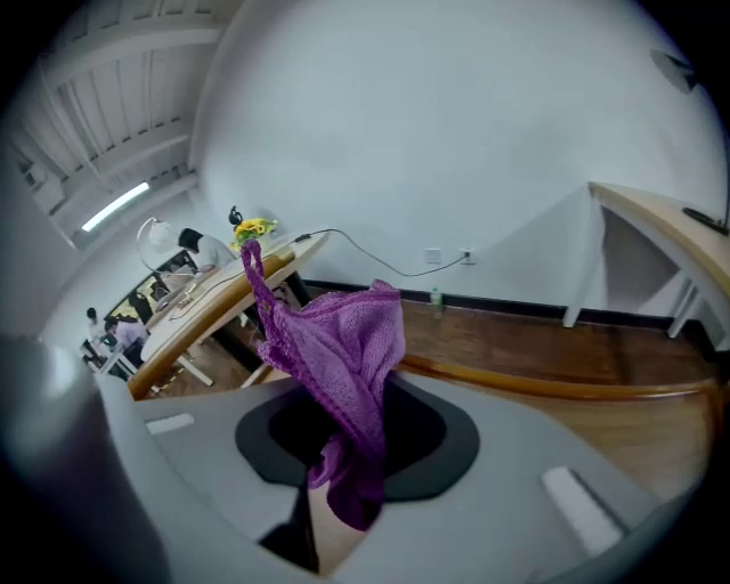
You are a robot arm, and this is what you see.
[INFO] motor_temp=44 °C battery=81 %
How much further away from here is point x=209, y=252 than point x=493, y=233 (cm)? Tell me briefly.
Answer:
About 58 cm.
How far do you reckon point x=334, y=343 is from point x=209, y=252 (cm)? Answer in a sentence.
Answer:
My estimate is 187 cm.
Along the viewing direction, how far away is point x=436, y=272 (cm)? Answer in a sentence.
Answer:
I'd estimate 98 cm.
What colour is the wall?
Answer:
The wall is white.
What distance separates point x=420, y=194 from the camera (cm)? Answer in a sentence.
Answer:
I'd say 76 cm.
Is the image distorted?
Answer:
Yes, it has strong fisheye distortion with dark corners.
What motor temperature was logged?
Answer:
The logged motor temperature was 44 °C.
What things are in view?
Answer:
Cloth, tables, people, lamp, flowers, bottle, wall outlets
